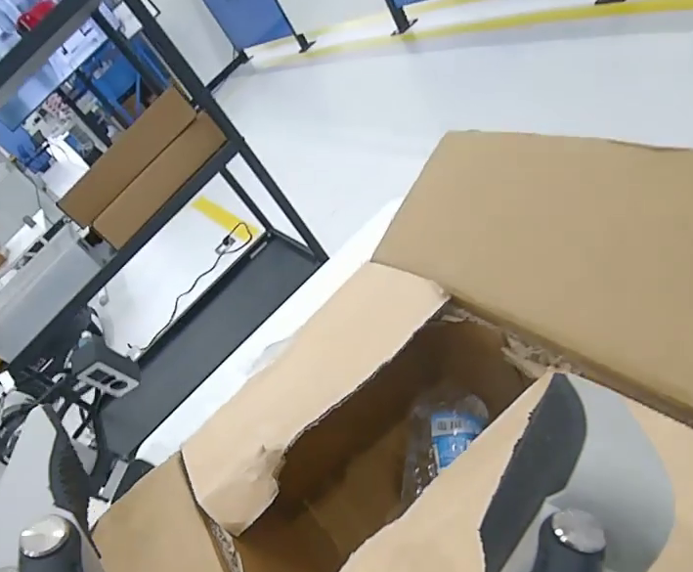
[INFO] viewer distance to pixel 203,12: 424 cm.
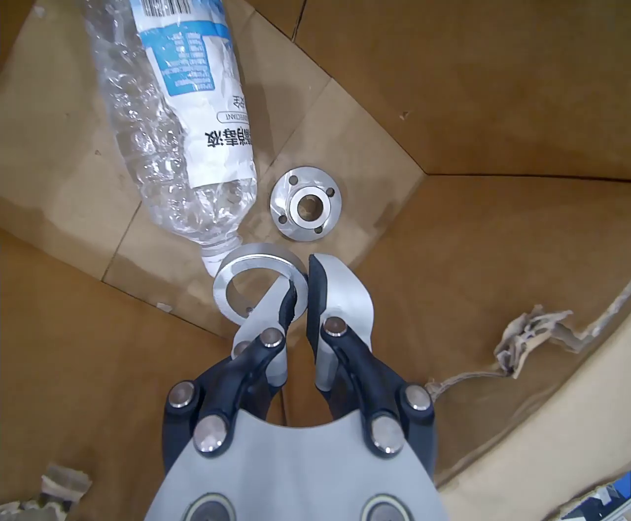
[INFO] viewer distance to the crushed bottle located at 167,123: 12 cm.
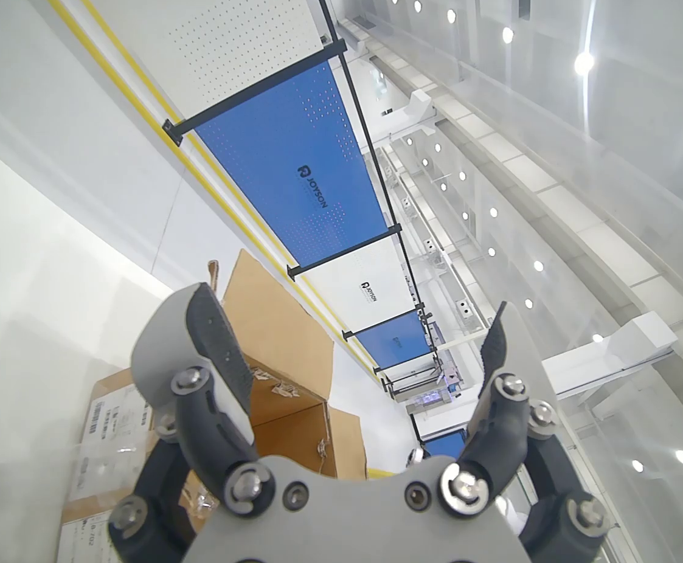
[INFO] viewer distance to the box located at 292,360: 44 cm.
